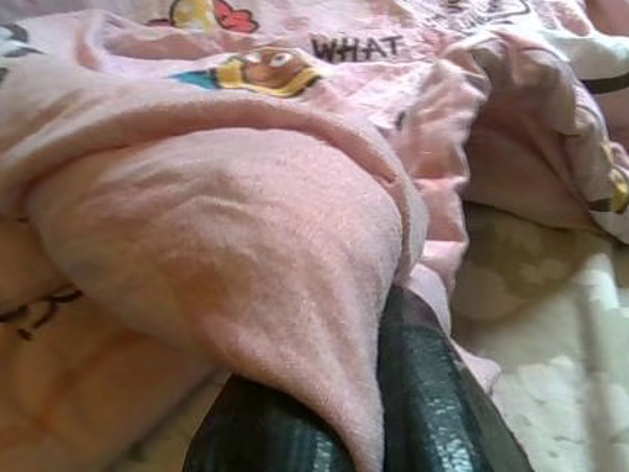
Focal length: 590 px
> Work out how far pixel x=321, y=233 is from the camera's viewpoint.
70 millimetres
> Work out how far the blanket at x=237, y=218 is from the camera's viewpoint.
73 millimetres
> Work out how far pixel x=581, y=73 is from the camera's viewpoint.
420 millimetres
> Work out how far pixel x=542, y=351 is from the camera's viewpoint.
374 millimetres
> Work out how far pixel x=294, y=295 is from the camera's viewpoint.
62 millimetres
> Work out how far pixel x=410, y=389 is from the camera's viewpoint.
60 millimetres
